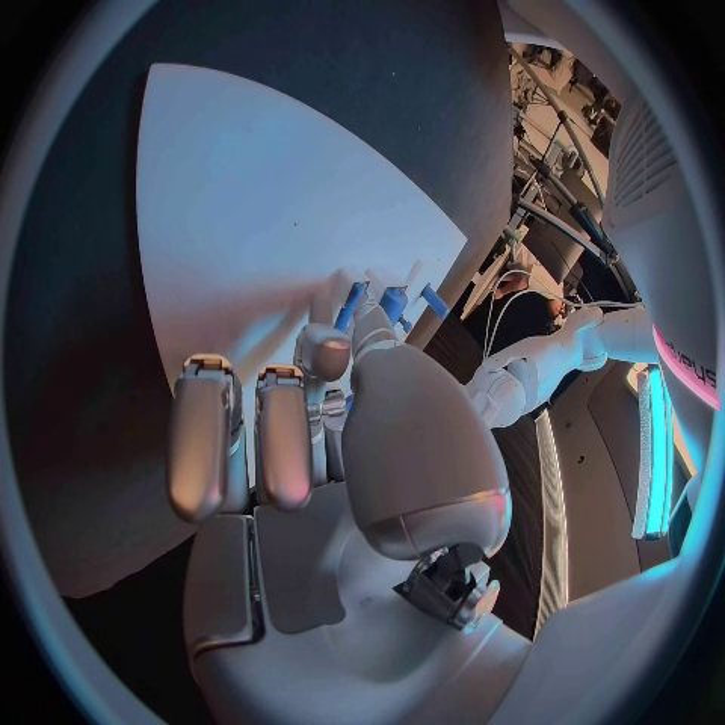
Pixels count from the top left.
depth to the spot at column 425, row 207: 15.3cm
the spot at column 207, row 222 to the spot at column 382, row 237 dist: 11.7cm
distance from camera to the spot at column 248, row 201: 6.4cm
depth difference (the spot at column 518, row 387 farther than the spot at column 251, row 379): 15.8cm
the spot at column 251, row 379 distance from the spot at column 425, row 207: 18.3cm
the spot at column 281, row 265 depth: 9.6cm
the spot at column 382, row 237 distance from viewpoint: 14.1cm
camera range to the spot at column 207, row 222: 5.6cm
